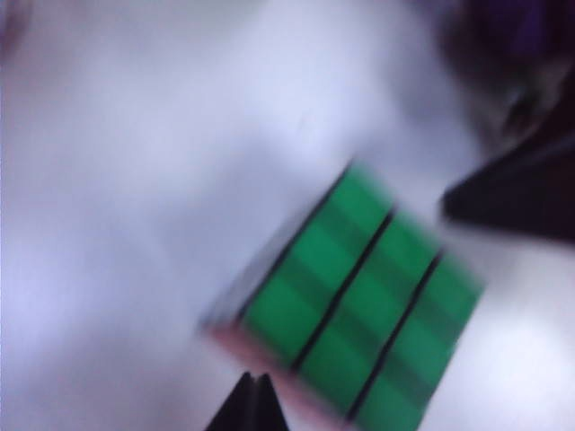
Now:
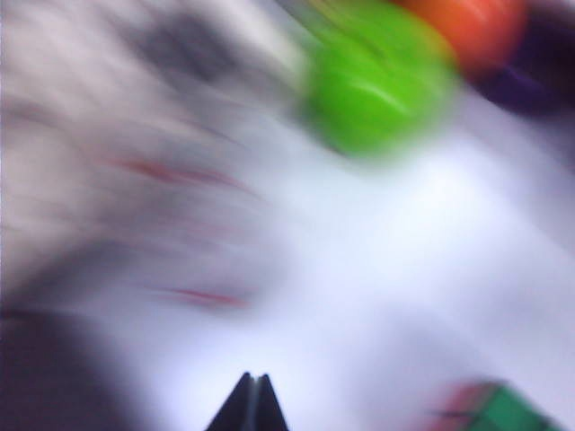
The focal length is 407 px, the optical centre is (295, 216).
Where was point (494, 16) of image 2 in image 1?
out of view
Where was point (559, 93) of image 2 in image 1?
out of view
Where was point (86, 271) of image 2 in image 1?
out of view
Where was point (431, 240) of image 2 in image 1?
[275, 93]
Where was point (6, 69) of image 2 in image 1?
out of view
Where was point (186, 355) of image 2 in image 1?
out of view
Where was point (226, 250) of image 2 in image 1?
out of view
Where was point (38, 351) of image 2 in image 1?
out of view
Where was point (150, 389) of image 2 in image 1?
out of view
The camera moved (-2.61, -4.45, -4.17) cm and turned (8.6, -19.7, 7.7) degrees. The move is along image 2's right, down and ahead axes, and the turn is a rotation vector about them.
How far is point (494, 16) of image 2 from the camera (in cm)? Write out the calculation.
Same point in image 1: out of view, so can't triangulate
Estimated depth ≈ 23.4 cm
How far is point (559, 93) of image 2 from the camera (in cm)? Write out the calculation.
Same point in image 1: out of view, so can't triangulate
Estimated depth ≈ 24.7 cm
